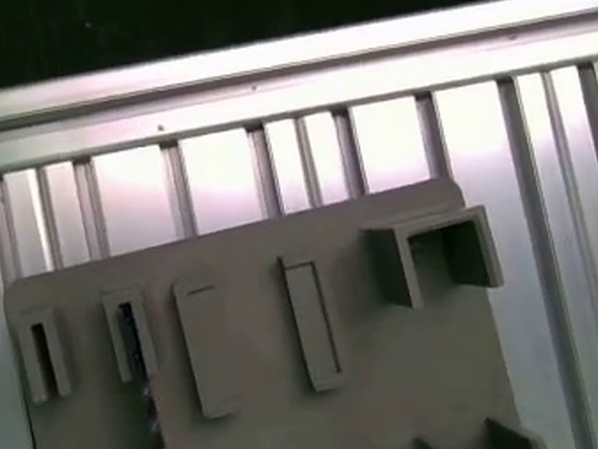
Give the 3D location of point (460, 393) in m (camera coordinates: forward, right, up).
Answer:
(0.322, 0.069, -0.074)

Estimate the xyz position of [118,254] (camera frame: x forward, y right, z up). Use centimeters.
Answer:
(30.1, -7.9, -1.3)

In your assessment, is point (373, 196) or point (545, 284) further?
point (545, 284)

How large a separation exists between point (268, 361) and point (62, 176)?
0.396 feet

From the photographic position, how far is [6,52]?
40.25 inches

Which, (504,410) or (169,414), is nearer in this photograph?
(169,414)

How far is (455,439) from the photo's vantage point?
1.054ft

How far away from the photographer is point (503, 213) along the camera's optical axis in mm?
334

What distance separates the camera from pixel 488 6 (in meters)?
0.33

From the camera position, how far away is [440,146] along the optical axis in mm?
331

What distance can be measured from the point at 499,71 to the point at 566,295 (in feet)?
0.35

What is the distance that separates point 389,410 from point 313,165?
11.2 cm

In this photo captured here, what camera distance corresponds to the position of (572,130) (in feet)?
1.12

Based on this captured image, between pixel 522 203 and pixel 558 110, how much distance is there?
0.05 meters

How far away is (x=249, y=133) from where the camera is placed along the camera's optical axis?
12.51 inches

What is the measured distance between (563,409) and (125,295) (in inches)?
8.04

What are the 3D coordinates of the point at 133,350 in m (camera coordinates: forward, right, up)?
(0.276, -0.066, -0.050)

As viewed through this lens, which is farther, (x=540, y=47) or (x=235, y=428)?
(x=540, y=47)

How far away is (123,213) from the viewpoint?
11.92 inches

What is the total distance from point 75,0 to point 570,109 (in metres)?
0.90

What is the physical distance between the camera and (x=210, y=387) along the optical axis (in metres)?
0.29
